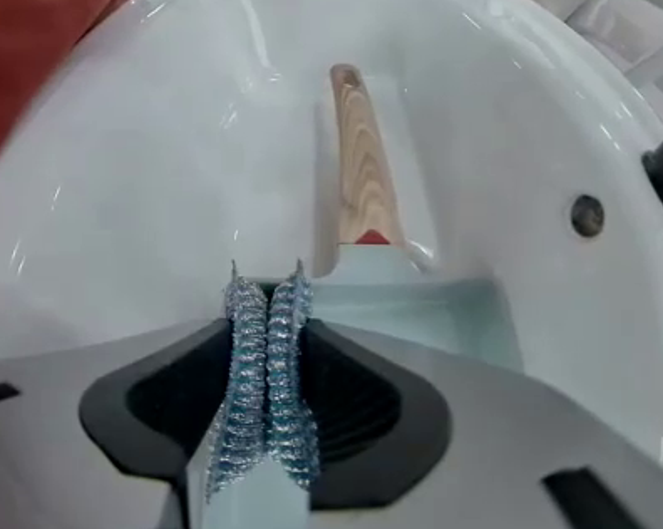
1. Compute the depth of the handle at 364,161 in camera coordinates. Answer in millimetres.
138 millimetres.
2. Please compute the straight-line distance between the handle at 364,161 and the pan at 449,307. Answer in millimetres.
106 millimetres.
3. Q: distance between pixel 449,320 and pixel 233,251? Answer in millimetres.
146 millimetres.
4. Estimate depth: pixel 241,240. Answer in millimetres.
166 millimetres.
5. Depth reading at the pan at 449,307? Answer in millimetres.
164 millimetres.
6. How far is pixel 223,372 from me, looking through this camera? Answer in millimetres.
92 millimetres.
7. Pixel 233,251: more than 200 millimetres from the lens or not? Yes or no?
No.
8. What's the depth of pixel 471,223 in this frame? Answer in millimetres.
164 millimetres.
